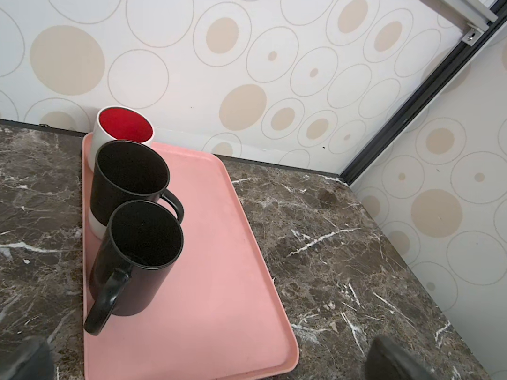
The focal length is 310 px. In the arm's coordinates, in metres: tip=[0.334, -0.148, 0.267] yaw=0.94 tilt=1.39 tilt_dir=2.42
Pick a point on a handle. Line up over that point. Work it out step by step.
Handle: at (106, 299)
Going straight down, the gripper lands: below the picture
Error right in the picture ≈ -0.011 m
Error up in the picture ≈ 0.116 m
Picture right, in the arm's axes = (cos(yaw), sin(yaw)) = (cos(0.94), sin(0.94)) = (0.590, 0.808)
Picture up, in the arm's axes = (-sin(yaw), cos(yaw)) = (-0.808, 0.590)
Move = error right × picture right + error up × picture up = -0.011 × (0.590, 0.808) + 0.116 × (-0.808, 0.590) = (-0.100, 0.060) m
Goal = tip + move = (0.334, -0.148) + (-0.100, 0.060) = (0.234, -0.088) m
Distance to move = √((-0.100)² + 0.060²) = 0.117 m
Already lined up (within 0.02 m)? 0.117 ≥ 0.02, so no
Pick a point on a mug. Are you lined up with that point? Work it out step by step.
Mug: at (140, 250)
Going straight down, the gripper lands: below the picture
Error right in the picture ≈ 0.020 m
Error up in the picture ≈ 0.205 m
Picture right, in the arm's axes = (cos(yaw), sin(yaw)) = (cos(0.94), sin(0.94)) = (0.590, 0.808)
Picture up, in the arm's axes = (-sin(yaw), cos(yaw)) = (-0.808, 0.590)
Move = error right × picture right + error up × picture up = 0.020 × (0.590, 0.808) + 0.205 × (-0.808, 0.590) = (-0.154, 0.137) m
Goal = tip + move = (0.334, -0.148) + (-0.154, 0.137) = (0.180, -0.011) m
Distance to move = √((-0.154)² + 0.137²) = 0.206 m
Lined up (within 0.02 m)? 0.206 ≥ 0.02, so no
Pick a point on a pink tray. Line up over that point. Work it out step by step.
Pink tray: at (212, 336)
Going straight down, the gripper lands: below the picture
Error right in the picture ≈ 0.131 m
Error up in the picture ≈ 0.145 m
Picture right, in the arm's axes = (cos(yaw), sin(yaw)) = (cos(0.94), sin(0.94)) = (0.590, 0.808)
Picture up, in the arm's axes = (-sin(yaw), cos(yaw)) = (-0.808, 0.590)
Move = error right × picture right + error up × picture up = 0.131 × (0.590, 0.808) + 0.145 × (-0.808, 0.590) = (-0.040, 0.191) m
Goal = tip + move = (0.334, -0.148) + (-0.040, 0.191) = (0.294, 0.043) m
Distance to move = √((-0.040)² + 0.191²) = 0.195 m
Already lined up (within 0.02 m)? 0.195 ≥ 0.02, so no
